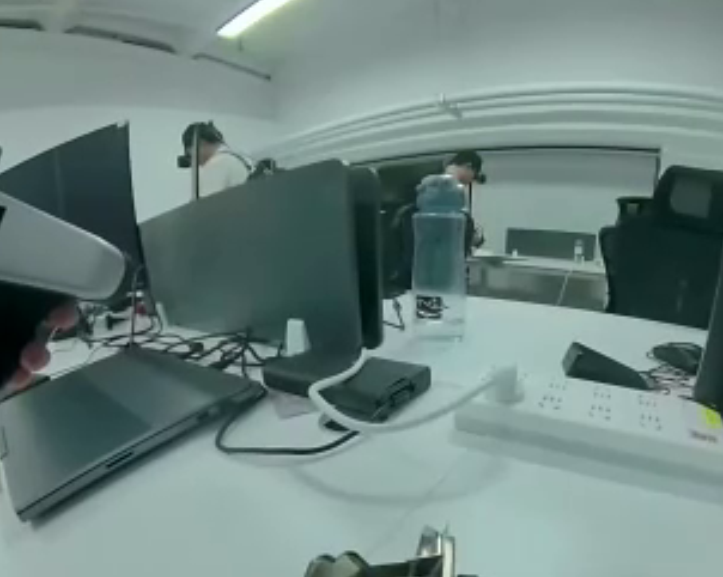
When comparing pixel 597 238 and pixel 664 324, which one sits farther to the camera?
pixel 597 238

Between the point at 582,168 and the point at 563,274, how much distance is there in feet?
3.925

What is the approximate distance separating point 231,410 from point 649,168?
3.503 m

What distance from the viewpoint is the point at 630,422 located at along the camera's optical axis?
0.214m

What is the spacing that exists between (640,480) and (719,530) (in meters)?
0.069

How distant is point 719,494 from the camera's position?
14.7 cm

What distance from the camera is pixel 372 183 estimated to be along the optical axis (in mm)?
467

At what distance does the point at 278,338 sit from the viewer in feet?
1.884

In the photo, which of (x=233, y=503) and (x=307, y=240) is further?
(x=307, y=240)

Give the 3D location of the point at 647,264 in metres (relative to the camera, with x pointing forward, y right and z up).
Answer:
(0.751, 0.700, 0.105)

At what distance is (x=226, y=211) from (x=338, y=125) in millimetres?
3549

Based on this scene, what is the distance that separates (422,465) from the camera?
247 millimetres

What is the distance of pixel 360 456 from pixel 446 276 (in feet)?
1.137

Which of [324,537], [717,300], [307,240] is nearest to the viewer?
[324,537]

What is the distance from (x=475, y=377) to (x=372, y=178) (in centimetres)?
27.6

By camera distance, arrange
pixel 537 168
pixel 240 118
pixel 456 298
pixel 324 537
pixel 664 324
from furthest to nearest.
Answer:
1. pixel 240 118
2. pixel 537 168
3. pixel 664 324
4. pixel 456 298
5. pixel 324 537

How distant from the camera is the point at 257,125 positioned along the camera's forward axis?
16.335 feet

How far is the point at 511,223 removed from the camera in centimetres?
344.5

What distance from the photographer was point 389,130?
3905 millimetres

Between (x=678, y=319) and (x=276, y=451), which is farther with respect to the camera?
(x=678, y=319)

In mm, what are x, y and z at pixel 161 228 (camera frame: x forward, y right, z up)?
(795, -427, 142)

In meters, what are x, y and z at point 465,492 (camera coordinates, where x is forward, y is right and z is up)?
(0.209, 0.066, -0.135)

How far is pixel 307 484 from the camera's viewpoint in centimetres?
24.0
